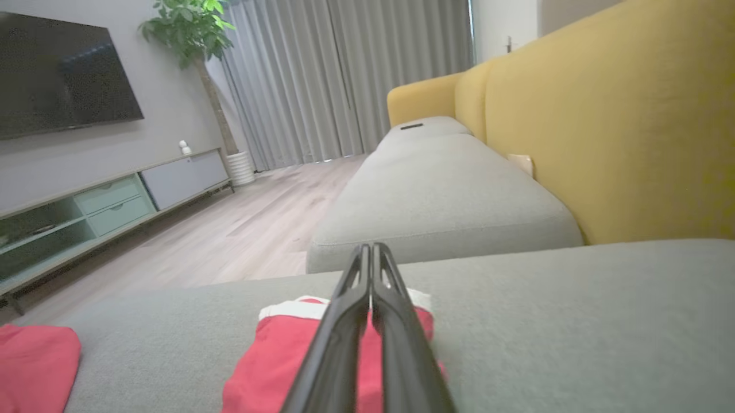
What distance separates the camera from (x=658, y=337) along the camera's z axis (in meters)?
0.208

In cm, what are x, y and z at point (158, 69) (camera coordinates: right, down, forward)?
(-200.9, -154.6, 263.5)

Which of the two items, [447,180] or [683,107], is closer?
[683,107]

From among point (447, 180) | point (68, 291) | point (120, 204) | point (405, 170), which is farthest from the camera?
point (120, 204)

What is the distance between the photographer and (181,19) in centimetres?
254.6

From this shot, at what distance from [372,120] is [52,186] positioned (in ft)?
9.841

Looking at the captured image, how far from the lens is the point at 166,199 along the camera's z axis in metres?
2.228

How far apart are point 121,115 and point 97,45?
52.3 cm

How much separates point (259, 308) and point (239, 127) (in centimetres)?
401.1

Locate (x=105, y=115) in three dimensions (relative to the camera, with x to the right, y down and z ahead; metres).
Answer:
(-1.997, -0.870, 2.068)

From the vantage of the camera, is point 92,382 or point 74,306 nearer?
point 92,382

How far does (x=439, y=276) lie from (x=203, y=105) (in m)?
3.752

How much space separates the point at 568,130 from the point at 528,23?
1.353 meters

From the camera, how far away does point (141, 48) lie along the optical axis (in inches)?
97.50

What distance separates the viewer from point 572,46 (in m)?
0.548

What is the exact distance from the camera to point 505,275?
323 mm

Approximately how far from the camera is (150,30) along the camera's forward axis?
8.217ft

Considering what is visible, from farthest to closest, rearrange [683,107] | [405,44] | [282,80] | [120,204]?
1. [282,80]
2. [405,44]
3. [120,204]
4. [683,107]

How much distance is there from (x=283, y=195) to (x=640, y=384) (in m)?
2.520

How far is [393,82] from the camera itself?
335.0 centimetres

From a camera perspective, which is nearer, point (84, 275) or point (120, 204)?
point (84, 275)

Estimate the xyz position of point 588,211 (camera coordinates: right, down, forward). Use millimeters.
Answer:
(415, -34, 525)

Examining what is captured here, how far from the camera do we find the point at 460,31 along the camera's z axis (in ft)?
9.964
